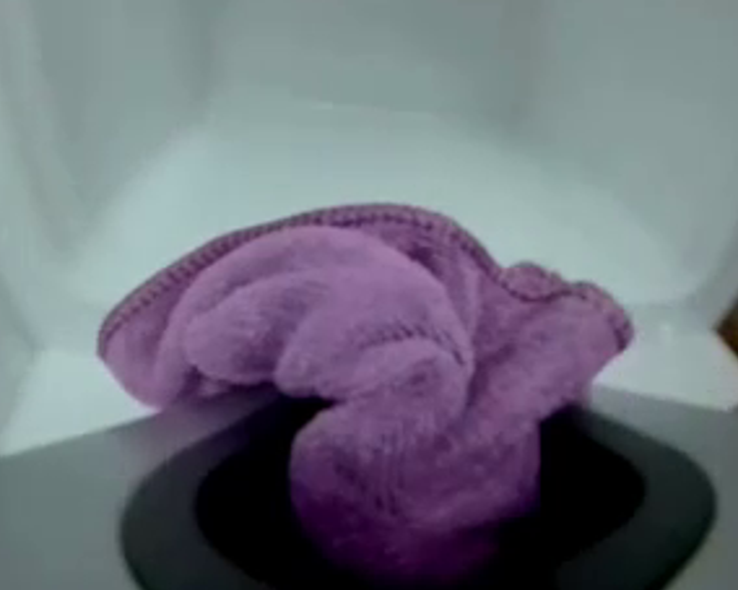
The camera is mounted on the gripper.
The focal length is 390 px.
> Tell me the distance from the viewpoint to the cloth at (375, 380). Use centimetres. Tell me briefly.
Relative to the camera, the cloth at (375, 380) sits at a depth of 8.4cm.
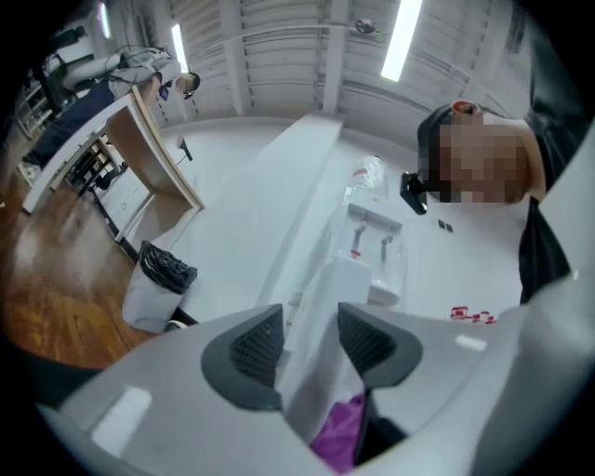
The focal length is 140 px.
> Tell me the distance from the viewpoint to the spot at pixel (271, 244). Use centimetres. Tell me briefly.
Relative to the camera, the spot at pixel (271, 244) sits at a depth of 62.0cm.
